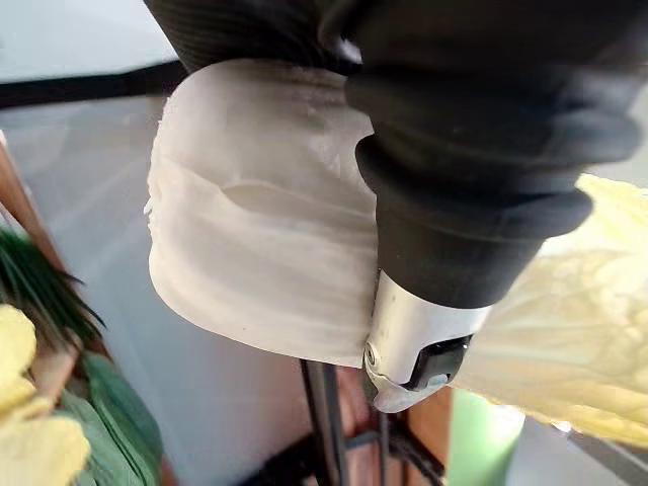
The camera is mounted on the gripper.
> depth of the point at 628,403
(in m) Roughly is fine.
0.12
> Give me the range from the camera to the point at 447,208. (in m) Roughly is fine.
0.07
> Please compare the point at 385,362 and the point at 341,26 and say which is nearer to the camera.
point at 341,26
